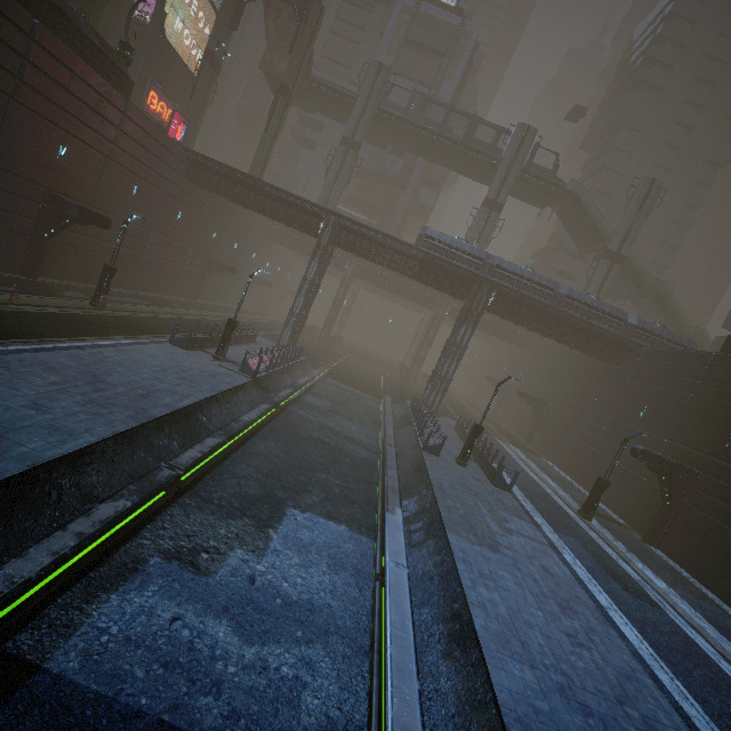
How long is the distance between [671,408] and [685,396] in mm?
1284

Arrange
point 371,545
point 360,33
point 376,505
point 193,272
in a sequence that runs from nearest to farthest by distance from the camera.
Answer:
1. point 371,545
2. point 376,505
3. point 193,272
4. point 360,33

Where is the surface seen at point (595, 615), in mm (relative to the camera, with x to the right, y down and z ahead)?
(6912, 7495, 10977)

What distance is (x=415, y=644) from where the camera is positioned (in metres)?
7.58

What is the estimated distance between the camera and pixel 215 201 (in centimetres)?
3609

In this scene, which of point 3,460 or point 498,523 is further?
point 498,523

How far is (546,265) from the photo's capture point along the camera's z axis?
5366 centimetres

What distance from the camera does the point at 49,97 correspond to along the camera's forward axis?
1838 cm

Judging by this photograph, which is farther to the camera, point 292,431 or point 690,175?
point 690,175

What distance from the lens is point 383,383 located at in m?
44.5

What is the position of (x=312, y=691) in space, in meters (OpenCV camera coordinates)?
(-0.95, 5.86, 6.57)

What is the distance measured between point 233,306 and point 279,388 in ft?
96.3

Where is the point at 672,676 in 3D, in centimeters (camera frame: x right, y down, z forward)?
(804, 816, 959)

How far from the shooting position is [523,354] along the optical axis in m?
50.4

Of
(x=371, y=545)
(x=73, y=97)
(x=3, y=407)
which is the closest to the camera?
(x=3, y=407)

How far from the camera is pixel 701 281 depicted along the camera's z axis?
7025 centimetres

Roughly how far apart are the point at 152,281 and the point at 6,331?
20976 millimetres

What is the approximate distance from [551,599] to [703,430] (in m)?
17.9

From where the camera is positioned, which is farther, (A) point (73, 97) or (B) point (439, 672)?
(A) point (73, 97)

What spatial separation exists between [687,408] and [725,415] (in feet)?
9.07

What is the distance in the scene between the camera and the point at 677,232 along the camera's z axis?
52.2 m

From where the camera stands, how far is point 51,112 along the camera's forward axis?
18.8 metres

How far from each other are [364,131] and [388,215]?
1515 cm
